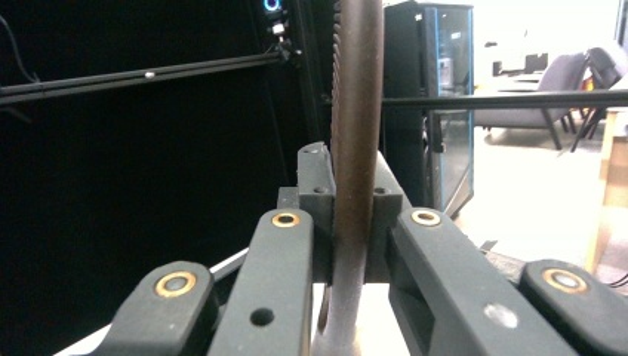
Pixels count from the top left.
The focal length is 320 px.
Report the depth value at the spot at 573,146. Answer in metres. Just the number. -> 2.78
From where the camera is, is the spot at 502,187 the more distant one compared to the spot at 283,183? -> yes
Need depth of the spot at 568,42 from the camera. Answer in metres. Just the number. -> 3.97
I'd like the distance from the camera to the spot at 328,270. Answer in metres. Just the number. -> 0.09
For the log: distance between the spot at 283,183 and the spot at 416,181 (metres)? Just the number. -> 0.63
